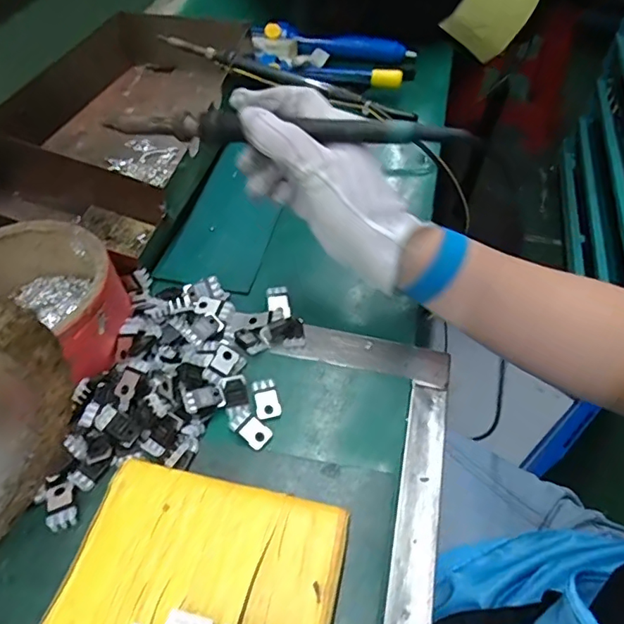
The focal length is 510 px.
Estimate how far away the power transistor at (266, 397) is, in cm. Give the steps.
Edge pixels: (262, 379), (270, 419)
Actual span across the line of sight ≈ 2.7 cm
Span in the image = √((270 - 262)² + (419 - 379)²) = 41 px
Depth = focal length × actual span / span in the image = 510 × 2.7 / 41 = 33.6 cm
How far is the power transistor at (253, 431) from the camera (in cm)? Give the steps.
Edge pixels: (235, 416), (266, 445)
Actual span across the line of sight ≈ 2.8 cm
Span in the image = √((266 - 235)² + (445 - 416)²) = 42 px
Depth = focal length × actual span / span in the image = 510 × 2.8 / 42 = 34.0 cm
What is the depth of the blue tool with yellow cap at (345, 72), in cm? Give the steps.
Edge pixels: (256, 59), (414, 76)
Actual span across the line of sight ≈ 18.1 cm
Span in the image = √((414 - 256)² + (76 - 59)²) = 159 px
Depth = focal length × actual span / span in the image = 510 × 18.1 / 159 = 58.1 cm
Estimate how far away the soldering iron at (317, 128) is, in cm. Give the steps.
Edge pixels: (117, 116), (473, 142)
Actual span across the line of sight ≈ 22.4 cm
Span in the image = √((473 - 117)² + (142 - 116)²) = 357 px
Depth = focal length × actual span / span in the image = 510 × 22.4 / 357 = 32.0 cm
